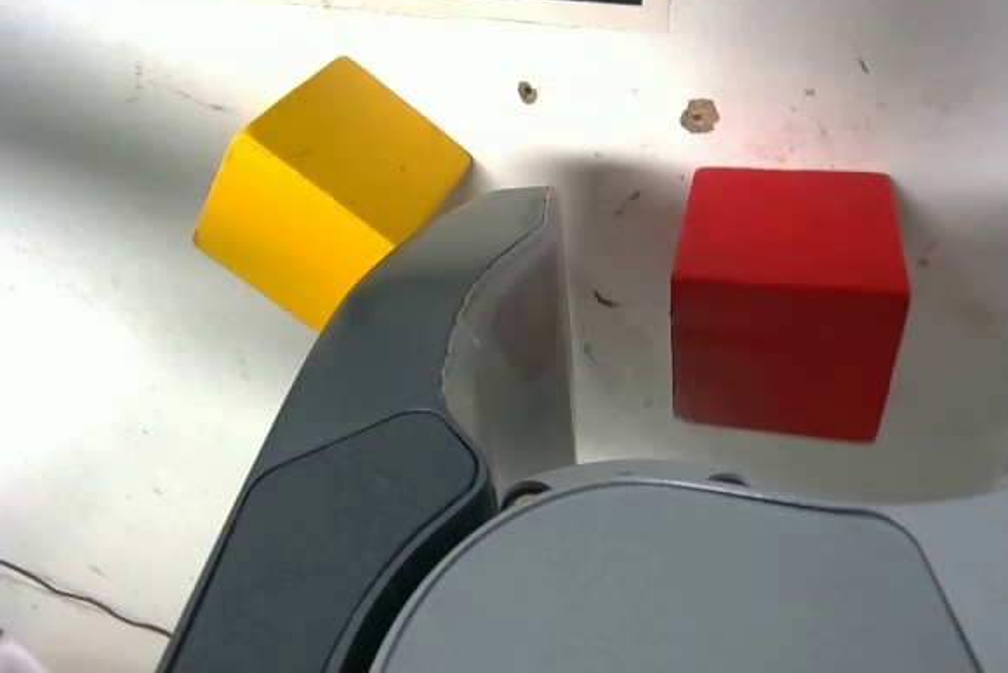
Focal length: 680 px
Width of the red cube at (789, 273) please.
Approximately 4.0 cm
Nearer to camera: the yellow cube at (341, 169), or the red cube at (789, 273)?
The red cube
